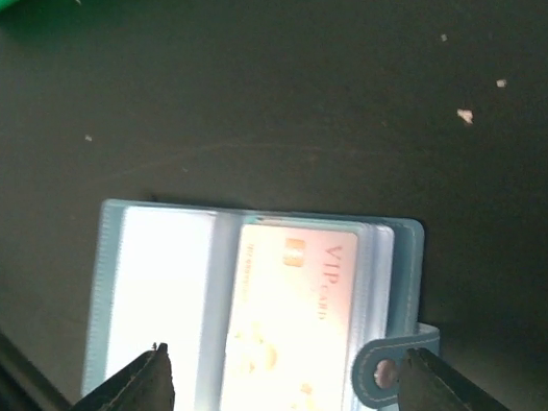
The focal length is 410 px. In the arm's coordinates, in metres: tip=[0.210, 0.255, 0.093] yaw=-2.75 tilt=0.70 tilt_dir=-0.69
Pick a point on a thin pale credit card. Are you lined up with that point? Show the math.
Thin pale credit card: at (285, 355)
Going straight down, the gripper lands at: (350, 338)
Offset right in the image ≈ -0.027 m
Offset up in the image ≈ -0.008 m
Image right, in the arm's axes = (cos(yaw), sin(yaw)) = (cos(-2.75), sin(-2.75)) = (-0.924, -0.382)
Image up, in the arm's axes = (-sin(yaw), cos(yaw)) = (0.382, -0.924)
Move = offset right · image right + offset up · image up = -0.027 · (-0.924, -0.382) + (-0.008) · (0.382, -0.924) = (0.022, 0.018) m
Target = tip + move = (0.210, 0.255) + (0.022, 0.018) = (0.232, 0.273) m
Distance to move = √(0.022² + 0.018²) = 0.028 m
Lined up (within 0.02 m)? 0.028 ≥ 0.02, so no
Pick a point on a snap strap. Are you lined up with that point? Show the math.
Snap strap: at (376, 365)
Going straight down, the gripper lands at: (350, 338)
Offset right in the image ≈ 0.014 m
Offset up in the image ≈ -0.005 m
Image right, in the arm's axes = (cos(yaw), sin(yaw)) = (cos(-2.75), sin(-2.75)) = (-0.924, -0.382)
Image up, in the arm's axes = (-sin(yaw), cos(yaw)) = (0.382, -0.924)
Move = offset right · image right + offset up · image up = 0.014 · (-0.924, -0.382) + (-0.005) · (0.382, -0.924) = (-0.015, -0.001) m
Target = tip + move = (0.210, 0.255) + (-0.015, -0.001) = (0.195, 0.254) m
Distance to move = √((-0.015)² + (-0.001)²) = 0.015 m
Lined up (within 0.02 m)? 0.015 < 0.02, so yes
